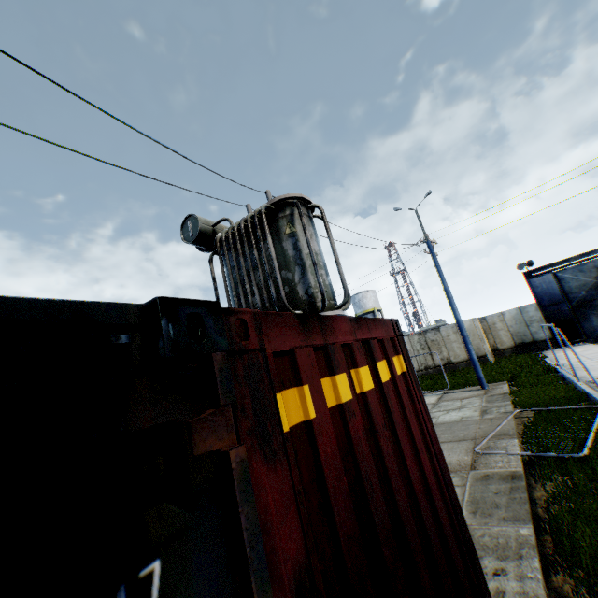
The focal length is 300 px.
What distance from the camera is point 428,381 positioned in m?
20.3

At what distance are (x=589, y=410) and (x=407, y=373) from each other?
28.6ft

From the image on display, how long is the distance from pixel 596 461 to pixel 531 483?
1.13 meters

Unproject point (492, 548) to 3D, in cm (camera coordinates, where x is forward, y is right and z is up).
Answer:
(384, 249, -320)

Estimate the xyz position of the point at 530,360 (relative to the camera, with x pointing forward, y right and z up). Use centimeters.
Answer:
(1822, 1409, -373)

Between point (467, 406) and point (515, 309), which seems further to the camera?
point (515, 309)

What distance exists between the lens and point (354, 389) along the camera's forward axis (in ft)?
6.54

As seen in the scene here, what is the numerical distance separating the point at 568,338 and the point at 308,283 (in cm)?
2534

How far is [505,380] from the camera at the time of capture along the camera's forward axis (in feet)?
48.4

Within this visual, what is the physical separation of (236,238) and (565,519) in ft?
23.0

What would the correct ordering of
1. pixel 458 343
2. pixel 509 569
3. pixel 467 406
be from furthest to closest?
pixel 458 343 → pixel 467 406 → pixel 509 569

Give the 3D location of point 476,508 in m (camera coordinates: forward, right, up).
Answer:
(4.78, 2.83, -3.35)

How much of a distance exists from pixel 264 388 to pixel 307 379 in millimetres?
357

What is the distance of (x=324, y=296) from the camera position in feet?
19.1

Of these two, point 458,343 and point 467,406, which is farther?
point 458,343

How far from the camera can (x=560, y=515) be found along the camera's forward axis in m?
4.21

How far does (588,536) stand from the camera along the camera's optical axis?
3.74m

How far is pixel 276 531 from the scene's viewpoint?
105cm

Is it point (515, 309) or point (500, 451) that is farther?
point (515, 309)

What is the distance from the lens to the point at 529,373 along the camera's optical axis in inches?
582

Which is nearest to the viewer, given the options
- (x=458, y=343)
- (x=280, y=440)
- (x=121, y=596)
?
(x=121, y=596)

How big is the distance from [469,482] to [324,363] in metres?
5.83

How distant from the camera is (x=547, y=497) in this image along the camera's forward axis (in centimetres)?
468
